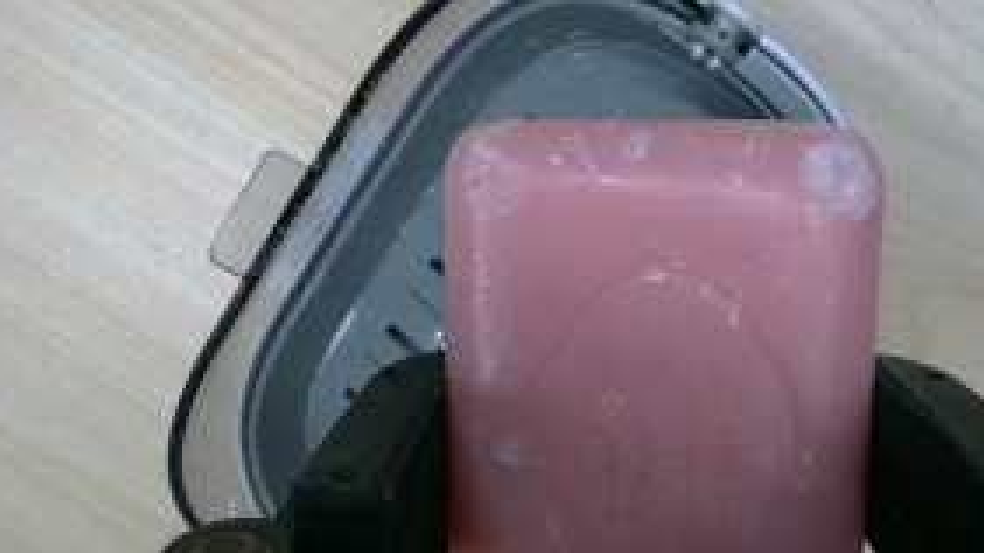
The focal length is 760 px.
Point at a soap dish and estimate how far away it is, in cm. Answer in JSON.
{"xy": [558, 36], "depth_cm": 13.6}
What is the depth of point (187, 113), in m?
0.172
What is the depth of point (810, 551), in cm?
8.9
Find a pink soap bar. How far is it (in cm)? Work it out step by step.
Location: (663, 246)
Endpoints: (450, 421), (866, 427)
Apparent span = sqrt((866 - 450)^2 + (427 - 421)^2) = 416 px
True span: about 4.9 cm
Distance = focal length * true span / apparent span = 760 * 4.9 / 416 = 9.0 cm
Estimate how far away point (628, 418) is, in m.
0.087
